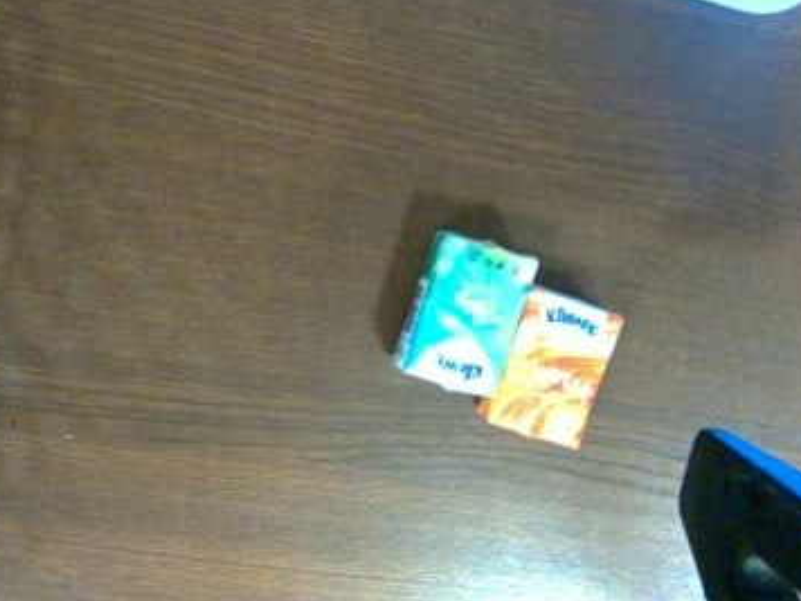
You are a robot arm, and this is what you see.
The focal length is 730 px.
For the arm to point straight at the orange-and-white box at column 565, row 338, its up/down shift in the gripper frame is 14.8 centimeters down.
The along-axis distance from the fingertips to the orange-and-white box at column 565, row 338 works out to 23.8 centimeters.
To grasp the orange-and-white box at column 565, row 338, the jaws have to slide right.
